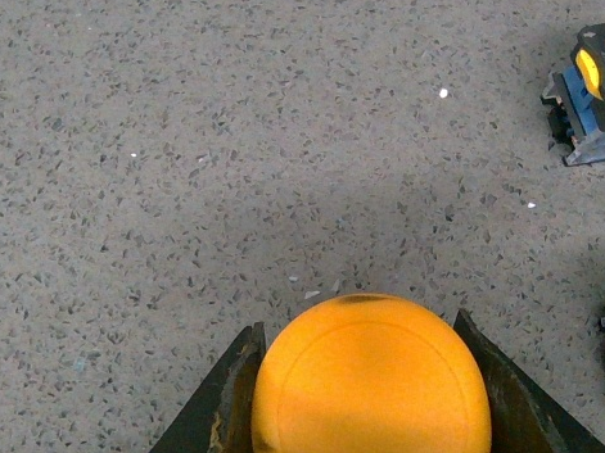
Prompt: The spot at pixel <559, 266> and the yellow cap at <370, 411>: which one is nearer to the camera?
Response: the yellow cap at <370, 411>

Prompt: Which has more distance from the camera: the spot at pixel <186, 248> or the spot at pixel <590, 77>?
Response: the spot at pixel <186, 248>

Prompt: Does the camera see the spot at pixel <236, 273> from a shorter distance than the spot at pixel <197, 30>? Return a boolean.
Response: true

Prompt: The spot at pixel <263, 119> is how far from the camera in inches?
Response: approximately 7.3 inches

